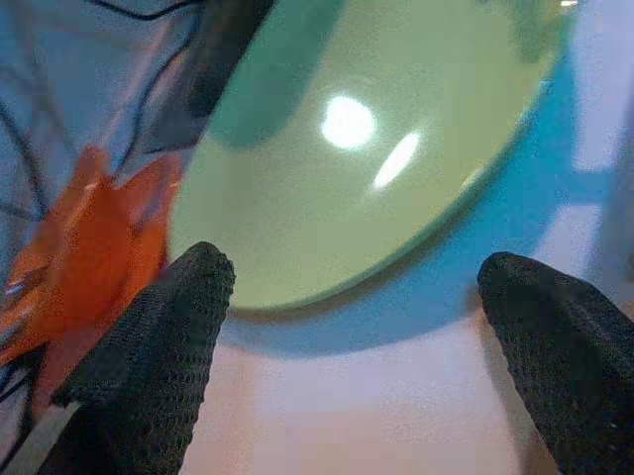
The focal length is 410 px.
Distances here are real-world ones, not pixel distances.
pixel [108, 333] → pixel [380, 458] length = 0.082m
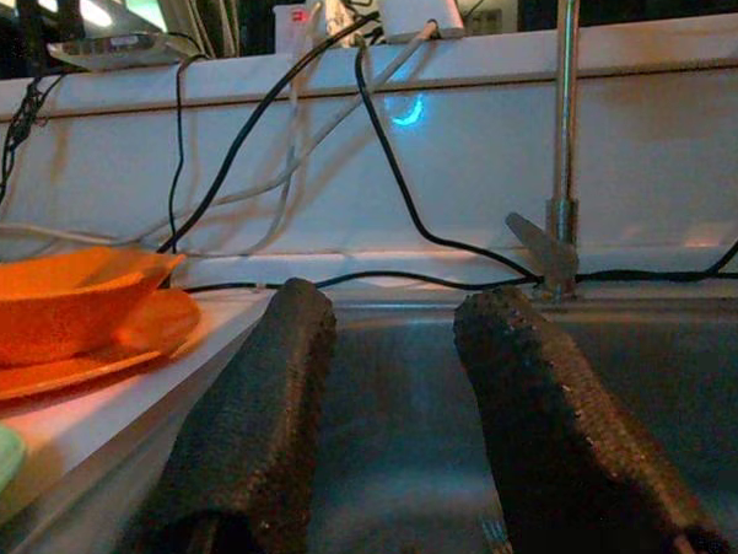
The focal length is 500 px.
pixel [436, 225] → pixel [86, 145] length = 0.391m
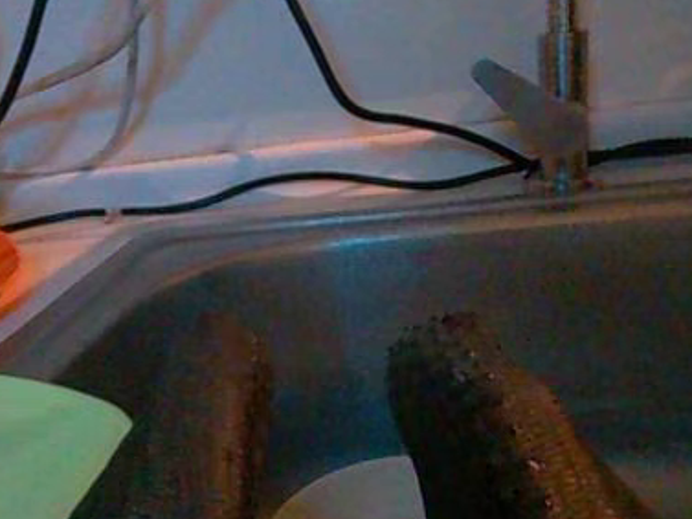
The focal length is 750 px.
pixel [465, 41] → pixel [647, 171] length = 0.135m
